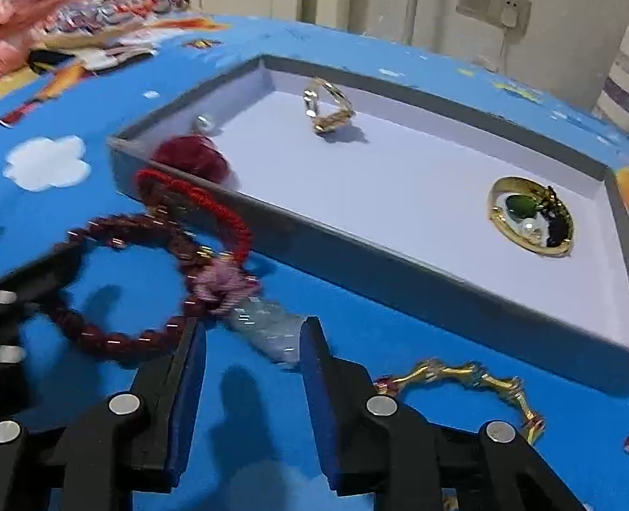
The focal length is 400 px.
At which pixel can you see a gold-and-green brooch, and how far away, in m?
[531, 215], 0.214 m

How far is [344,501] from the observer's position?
0.111 metres

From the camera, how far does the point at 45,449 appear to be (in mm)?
61

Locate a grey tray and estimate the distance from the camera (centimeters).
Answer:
[377,288], 16.3 centimeters

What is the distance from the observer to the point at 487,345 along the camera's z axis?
156mm

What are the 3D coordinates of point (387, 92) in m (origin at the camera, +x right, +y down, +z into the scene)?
(0.057, -0.119, 0.273)

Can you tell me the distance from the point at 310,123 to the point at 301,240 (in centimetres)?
13.9

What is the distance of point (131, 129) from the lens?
0.628 feet

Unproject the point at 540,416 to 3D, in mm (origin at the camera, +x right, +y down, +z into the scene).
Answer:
(91, 63, 128)

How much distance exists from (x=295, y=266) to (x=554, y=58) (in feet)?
3.059

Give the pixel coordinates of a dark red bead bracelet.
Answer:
(120, 343)

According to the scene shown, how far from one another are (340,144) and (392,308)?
12.9 cm

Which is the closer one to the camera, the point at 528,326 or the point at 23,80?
the point at 528,326

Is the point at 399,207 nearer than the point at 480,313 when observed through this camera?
No

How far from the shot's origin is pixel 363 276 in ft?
0.529

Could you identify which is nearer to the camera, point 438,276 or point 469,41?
point 438,276

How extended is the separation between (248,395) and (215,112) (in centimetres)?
19.4

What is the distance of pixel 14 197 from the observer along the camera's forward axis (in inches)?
7.50

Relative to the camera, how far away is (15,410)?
3.22 inches

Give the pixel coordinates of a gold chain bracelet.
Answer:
(466, 378)

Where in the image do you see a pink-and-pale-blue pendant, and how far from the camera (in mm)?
[264, 324], 147 mm

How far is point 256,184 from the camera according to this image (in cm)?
21.6
